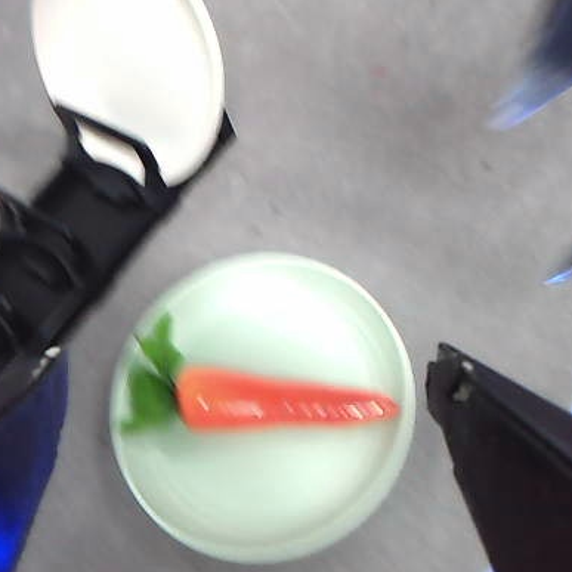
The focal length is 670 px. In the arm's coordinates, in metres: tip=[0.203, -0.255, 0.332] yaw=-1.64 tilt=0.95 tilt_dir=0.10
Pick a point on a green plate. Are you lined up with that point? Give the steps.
Green plate: pixel (271, 494)
Spot straight below the gripper: (379, 568)
Offset right in the picture ≈ -0.062 m
Offset up in the picture ≈ 0.043 m
Picture right, in the arm's axes = (cos(yaw), sin(yaw)) = (cos(-1.64), sin(-1.64)) = (-0.069, -0.998)
Picture up, in the arm's axes = (-sin(yaw), cos(yaw)) = (0.998, -0.069)
Move = offset right × picture right + offset up × picture up = -0.062 × (-0.069, -0.998) + 0.043 × (0.998, -0.069) = (0.047, 0.059) m
New position = tip + move = (0.203, -0.255) + (0.047, 0.059) = (0.250, -0.196) m
Length of the move = √(0.047² + 0.059²) = 0.075 m
Lined up (within 0.02 m)? 0.075 ≥ 0.02, so no
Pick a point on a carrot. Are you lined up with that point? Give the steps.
Carrot: pixel (215, 398)
Spot straight below the gripper: (379, 568)
Offset right in the picture ≈ -0.091 m
Offset up in the picture ≈ 0.096 m
Picture right, in the arm's axes = (cos(yaw), sin(yaw)) = (cos(-1.64), sin(-1.64)) = (-0.069, -0.998)
Picture up, in the arm's axes = (-sin(yaw), cos(yaw)) = (0.998, -0.069)
Move = offset right × picture right + offset up × picture up = -0.091 × (-0.069, -0.998) + 0.096 × (0.998, -0.069) = (0.102, 0.084) m
New position = tip + move = (0.203, -0.255) + (0.102, 0.084) = (0.305, -0.171) m
Length of the move = √(0.102² + 0.084²) = 0.132 m
Lined up (within 0.02 m)? 0.132 ≥ 0.02, so no
